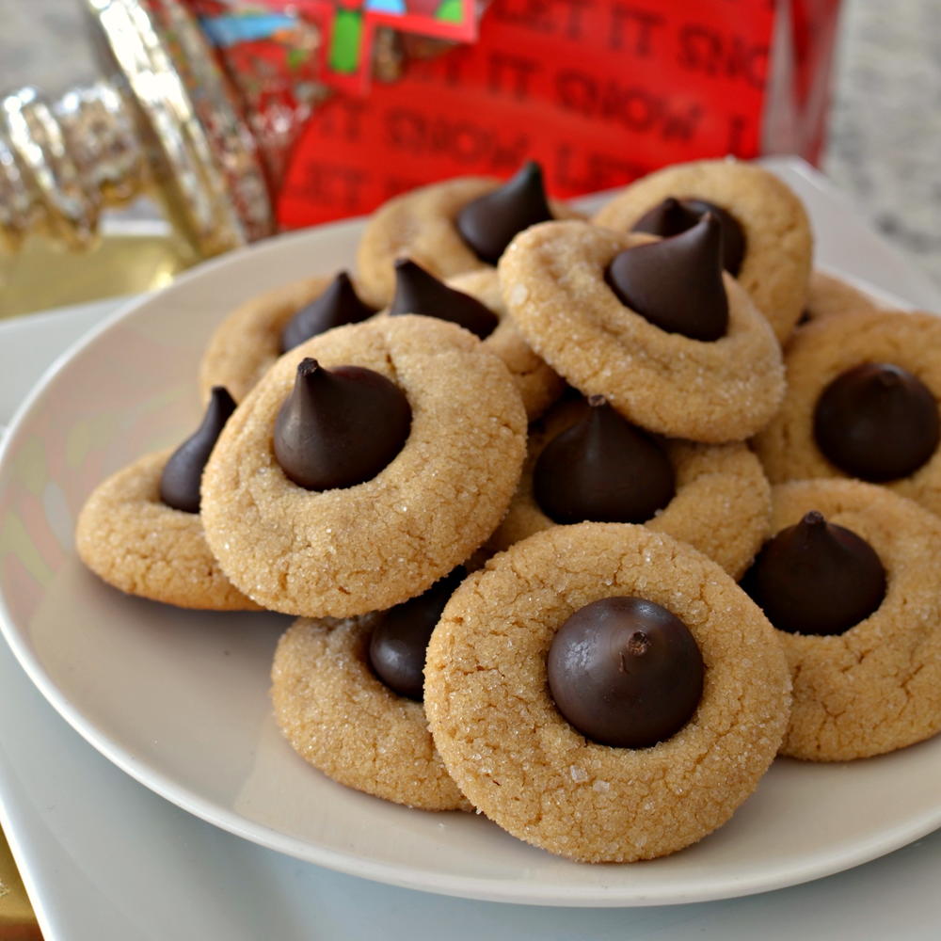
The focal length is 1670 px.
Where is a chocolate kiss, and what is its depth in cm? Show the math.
Location: (625, 673)
Opposite edges: (555, 637), (694, 707)
Apparent size = sqrt((694 - 555)**2 + (707 - 637)**2) = 156 px
True size ~ 2.2 cm
Depth = focal length * true size / apparent size = 1670 * 2.2 / 156 = 23.6 cm
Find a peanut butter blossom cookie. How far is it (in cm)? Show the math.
Location: (605, 693)
Opposite edges: (427, 656), (783, 729)
Apparent size = sqrt((783 - 427)**2 + (729 - 656)**2) = 363 px
True size ~ 5.2 cm
Depth = focal length * true size / apparent size = 1670 * 5.2 / 363 = 23.9 cm
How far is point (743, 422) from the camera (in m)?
0.275
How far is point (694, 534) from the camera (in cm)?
26.7
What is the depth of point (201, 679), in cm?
27.3
